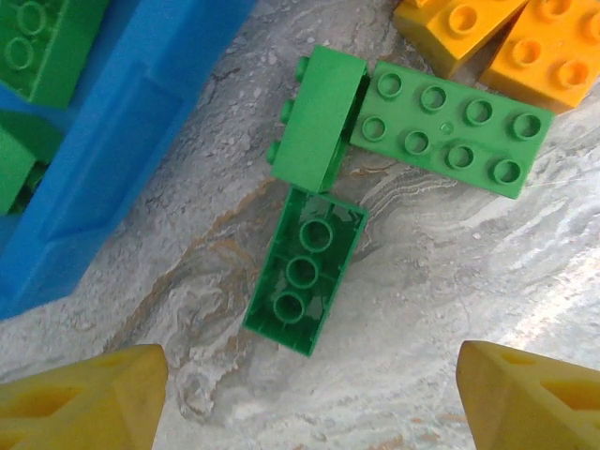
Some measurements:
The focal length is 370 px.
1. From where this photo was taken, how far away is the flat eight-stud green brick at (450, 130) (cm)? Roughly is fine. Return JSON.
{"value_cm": 13}
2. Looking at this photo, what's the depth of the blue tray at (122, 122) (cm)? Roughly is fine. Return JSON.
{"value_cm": 12}
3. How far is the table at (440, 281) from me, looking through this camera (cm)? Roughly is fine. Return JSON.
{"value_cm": 16}
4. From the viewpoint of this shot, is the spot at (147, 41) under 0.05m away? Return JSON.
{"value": false}
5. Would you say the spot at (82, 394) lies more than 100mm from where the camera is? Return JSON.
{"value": false}
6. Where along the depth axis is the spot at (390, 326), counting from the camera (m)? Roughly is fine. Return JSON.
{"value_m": 0.16}
